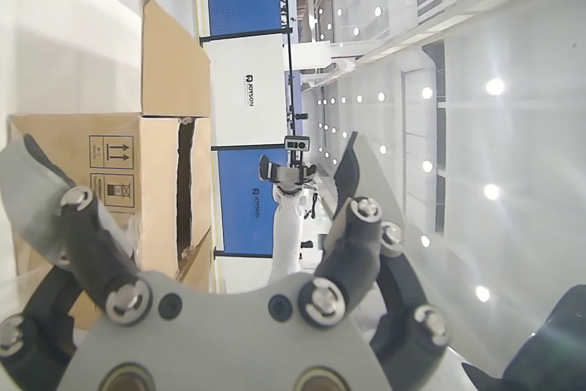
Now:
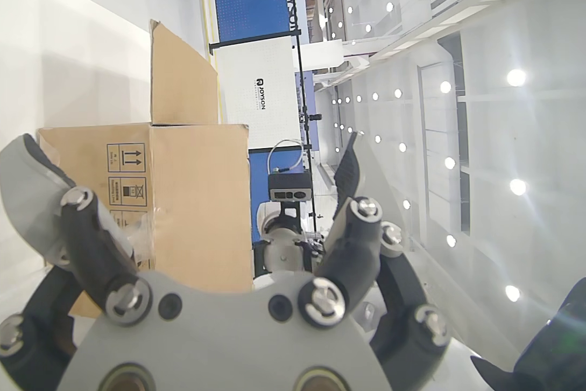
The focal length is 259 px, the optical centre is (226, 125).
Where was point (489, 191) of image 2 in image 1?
[464, 195]
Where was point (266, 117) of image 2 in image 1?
[254, 114]
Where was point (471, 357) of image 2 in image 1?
[462, 364]
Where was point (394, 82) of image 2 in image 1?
[378, 85]
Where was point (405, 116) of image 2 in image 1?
[387, 119]
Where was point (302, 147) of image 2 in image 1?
[288, 146]
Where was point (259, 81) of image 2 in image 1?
[249, 77]
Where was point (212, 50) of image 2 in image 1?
[202, 44]
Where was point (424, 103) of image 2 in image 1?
[406, 107]
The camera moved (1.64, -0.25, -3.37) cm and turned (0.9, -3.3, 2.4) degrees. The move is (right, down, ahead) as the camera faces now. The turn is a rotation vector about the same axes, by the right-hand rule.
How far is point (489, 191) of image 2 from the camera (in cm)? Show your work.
In image 1: (464, 195)
Lens distortion: too large to triangulate
Depth ≈ 373.9 cm
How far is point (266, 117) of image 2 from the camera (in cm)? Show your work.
In image 1: (254, 114)
Lens distortion: small
Corrected for the turn = (254, 114) rotated by (-0.9, 3.3, -2.4) degrees = (269, 117)
Shift in x = 269 - 266 = 3 px, too small to triangulate
Depth ≈ 323.2 cm
